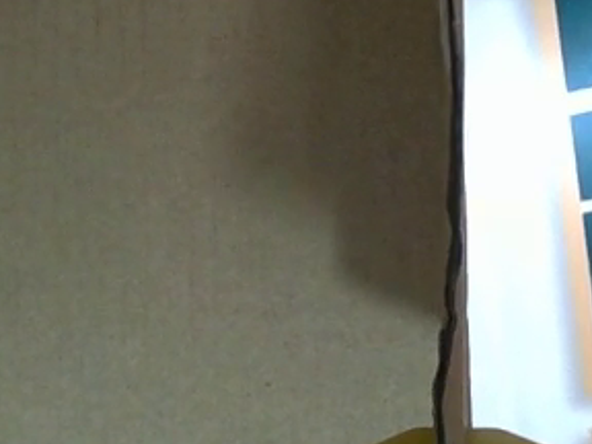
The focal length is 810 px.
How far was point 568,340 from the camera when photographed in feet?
1.43

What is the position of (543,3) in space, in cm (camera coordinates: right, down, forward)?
(11.5, -10.3, 36.3)

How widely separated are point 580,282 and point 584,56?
0.12 meters

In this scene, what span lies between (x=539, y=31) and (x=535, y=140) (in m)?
0.06

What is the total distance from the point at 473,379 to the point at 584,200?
0.445ft

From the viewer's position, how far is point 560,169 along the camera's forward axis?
1.294 ft

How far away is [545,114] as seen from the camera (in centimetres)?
38.6

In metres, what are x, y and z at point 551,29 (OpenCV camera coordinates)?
(0.120, -0.091, 0.366)

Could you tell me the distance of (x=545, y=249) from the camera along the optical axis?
1.368 feet

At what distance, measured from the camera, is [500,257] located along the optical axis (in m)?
0.43

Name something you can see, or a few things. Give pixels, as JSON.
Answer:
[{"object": "brown panel", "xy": [87, 188]}]

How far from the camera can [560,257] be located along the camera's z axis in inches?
16.35

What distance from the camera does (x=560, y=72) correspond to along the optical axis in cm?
37.4

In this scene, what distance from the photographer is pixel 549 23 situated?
36.6 cm
